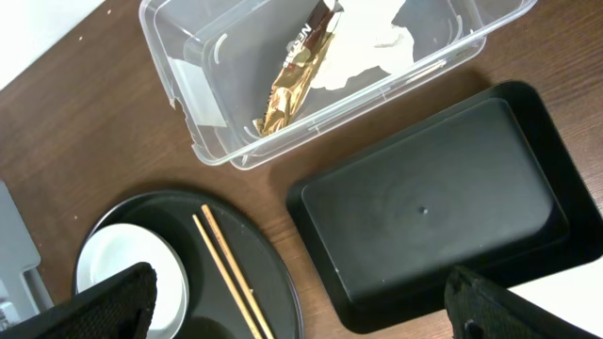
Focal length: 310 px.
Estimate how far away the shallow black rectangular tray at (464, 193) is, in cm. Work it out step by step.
Actual size ≈ 27.6 cm
Opposite edges: (321, 278), (571, 160)
Size in pixels = √((571 − 321)² + (278 − 160)²) = 276 px
Depth = focal length × actual size / size in pixels = 310 × 27.6 / 276 = 31.0 cm
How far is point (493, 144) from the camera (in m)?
0.32
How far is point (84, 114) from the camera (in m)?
0.46
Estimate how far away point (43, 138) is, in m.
0.48
